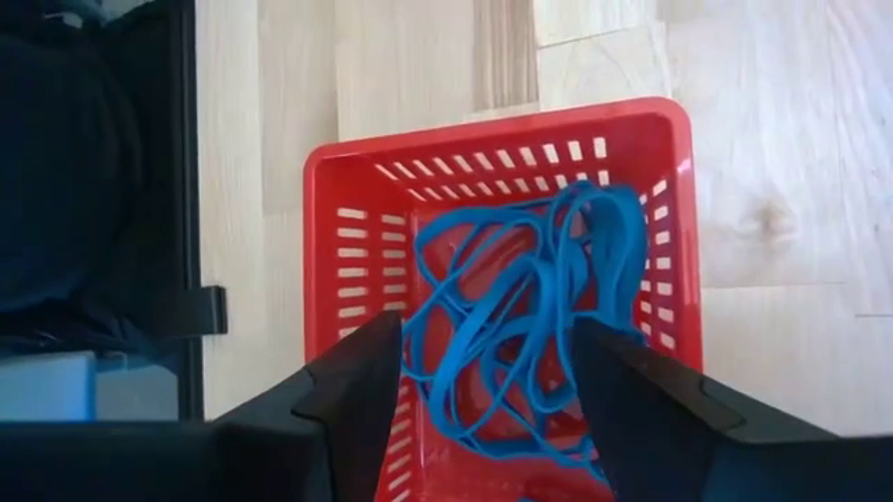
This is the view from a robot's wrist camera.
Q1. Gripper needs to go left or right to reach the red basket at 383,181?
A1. Left

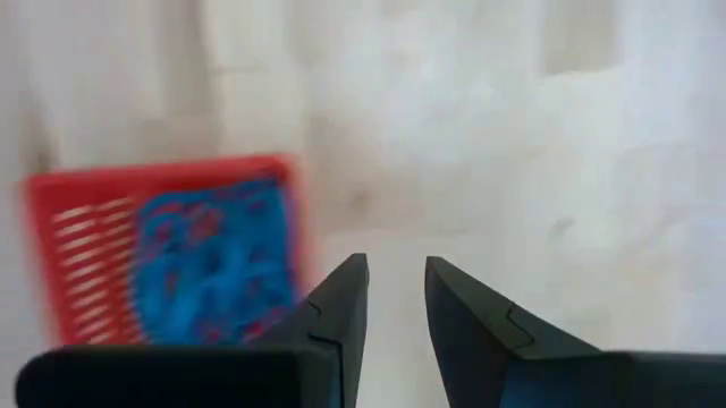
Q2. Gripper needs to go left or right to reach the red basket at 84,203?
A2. Left

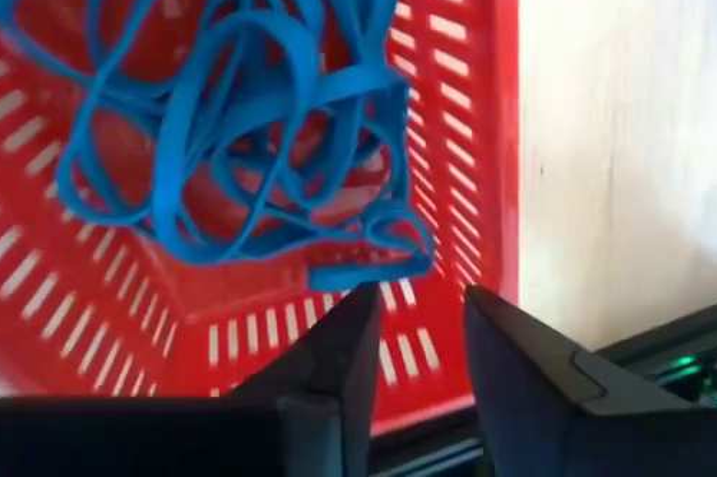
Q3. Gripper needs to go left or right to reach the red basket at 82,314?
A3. Left

